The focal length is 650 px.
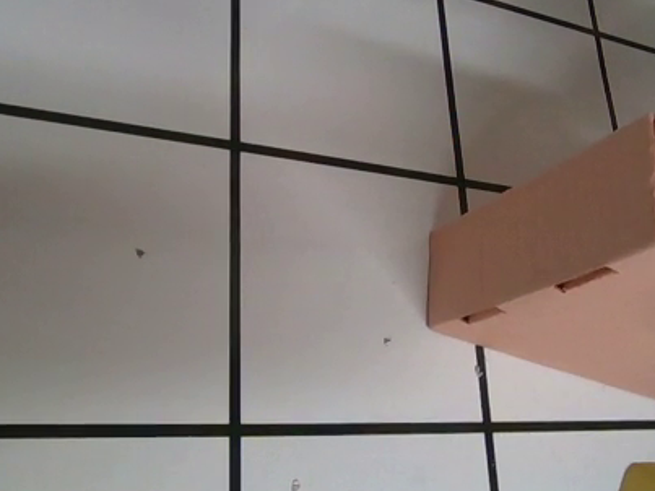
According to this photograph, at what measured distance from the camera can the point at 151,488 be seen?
18.6cm

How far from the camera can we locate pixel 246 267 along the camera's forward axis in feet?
0.73

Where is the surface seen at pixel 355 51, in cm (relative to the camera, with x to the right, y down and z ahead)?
(1.1, -8.1, 27.2)

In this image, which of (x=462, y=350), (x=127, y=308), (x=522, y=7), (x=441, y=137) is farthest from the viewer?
(x=522, y=7)

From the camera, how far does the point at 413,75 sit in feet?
0.93

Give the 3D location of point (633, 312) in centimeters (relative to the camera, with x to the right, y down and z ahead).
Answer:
(9.3, 2.1, 20.0)

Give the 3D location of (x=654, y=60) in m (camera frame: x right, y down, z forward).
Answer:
(0.179, -0.101, 0.364)

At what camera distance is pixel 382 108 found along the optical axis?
26.9 centimetres

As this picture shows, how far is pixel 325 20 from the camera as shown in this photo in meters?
0.27

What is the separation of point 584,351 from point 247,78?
0.16 meters

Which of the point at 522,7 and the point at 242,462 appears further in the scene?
the point at 522,7

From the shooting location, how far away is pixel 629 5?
1.216 feet

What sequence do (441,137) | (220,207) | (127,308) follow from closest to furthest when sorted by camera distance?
(127,308)
(220,207)
(441,137)

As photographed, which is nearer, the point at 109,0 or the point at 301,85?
the point at 109,0

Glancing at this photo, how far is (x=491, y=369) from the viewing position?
25.4 centimetres

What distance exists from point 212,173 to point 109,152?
0.04 m

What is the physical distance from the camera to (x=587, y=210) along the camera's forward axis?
0.607ft

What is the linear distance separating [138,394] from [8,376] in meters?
0.04

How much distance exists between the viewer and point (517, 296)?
203mm

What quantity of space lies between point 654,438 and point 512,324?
0.358ft

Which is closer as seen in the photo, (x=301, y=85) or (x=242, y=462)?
(x=242, y=462)

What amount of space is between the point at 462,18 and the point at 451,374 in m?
0.17

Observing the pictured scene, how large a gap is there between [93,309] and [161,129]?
0.224ft
